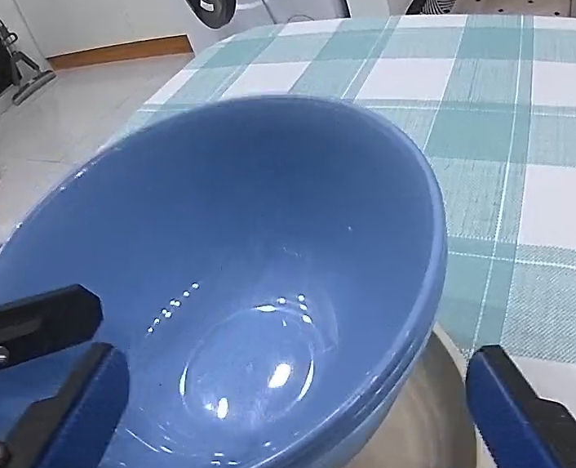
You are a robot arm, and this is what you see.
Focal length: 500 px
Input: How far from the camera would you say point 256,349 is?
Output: ~20 centimetres
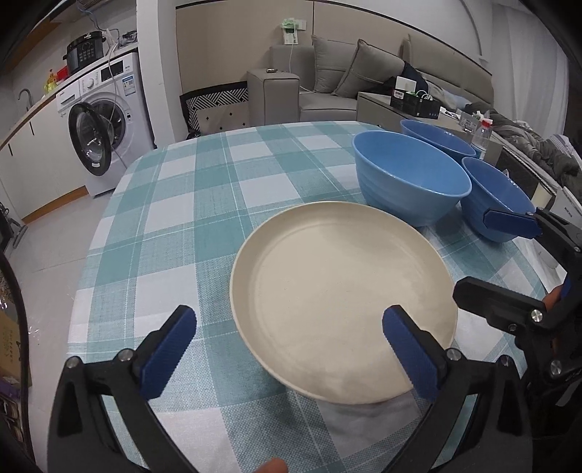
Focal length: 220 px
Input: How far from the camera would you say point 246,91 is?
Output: ~147 centimetres
